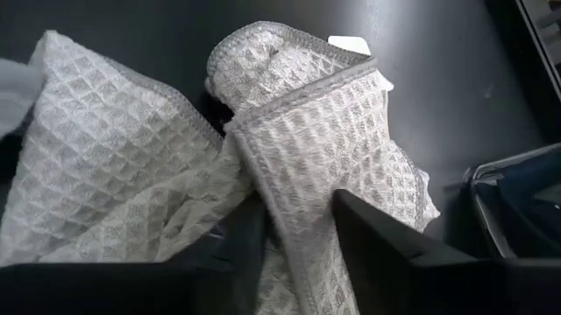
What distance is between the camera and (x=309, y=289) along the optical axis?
9.7 cm

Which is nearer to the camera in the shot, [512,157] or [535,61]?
[512,157]

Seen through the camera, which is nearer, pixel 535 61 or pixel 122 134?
pixel 122 134

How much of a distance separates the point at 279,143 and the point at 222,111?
0.066 meters

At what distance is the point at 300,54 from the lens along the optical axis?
0.391 ft

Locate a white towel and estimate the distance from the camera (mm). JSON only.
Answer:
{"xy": [298, 131], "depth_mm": 97}

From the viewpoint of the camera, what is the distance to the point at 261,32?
0.387 ft

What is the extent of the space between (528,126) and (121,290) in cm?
36.0

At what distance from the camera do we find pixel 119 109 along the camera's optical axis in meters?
0.111

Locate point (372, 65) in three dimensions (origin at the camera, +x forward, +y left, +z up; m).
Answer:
(0.122, -0.041, 0.039)

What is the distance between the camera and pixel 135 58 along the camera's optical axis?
13.8 cm

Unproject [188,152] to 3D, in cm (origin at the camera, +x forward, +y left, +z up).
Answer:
(11.8, 3.7, 0.1)

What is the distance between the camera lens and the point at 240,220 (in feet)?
0.255

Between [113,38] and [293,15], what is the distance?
0.356 ft

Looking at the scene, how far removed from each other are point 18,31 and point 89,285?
0.142 meters

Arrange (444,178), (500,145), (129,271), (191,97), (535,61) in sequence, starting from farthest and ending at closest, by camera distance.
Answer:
(535,61) > (500,145) > (444,178) > (191,97) > (129,271)

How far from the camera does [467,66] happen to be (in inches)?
10.20

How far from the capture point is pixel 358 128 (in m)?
0.112
